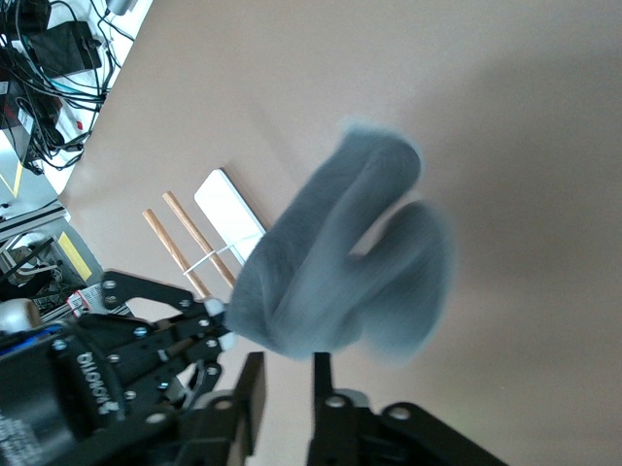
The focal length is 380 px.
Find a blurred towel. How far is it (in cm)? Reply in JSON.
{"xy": [341, 263], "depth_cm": 18.8}
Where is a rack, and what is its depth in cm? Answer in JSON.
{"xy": [218, 198], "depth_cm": 66.8}
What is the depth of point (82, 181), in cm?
96.4
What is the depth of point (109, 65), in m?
0.708
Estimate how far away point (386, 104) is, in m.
0.438
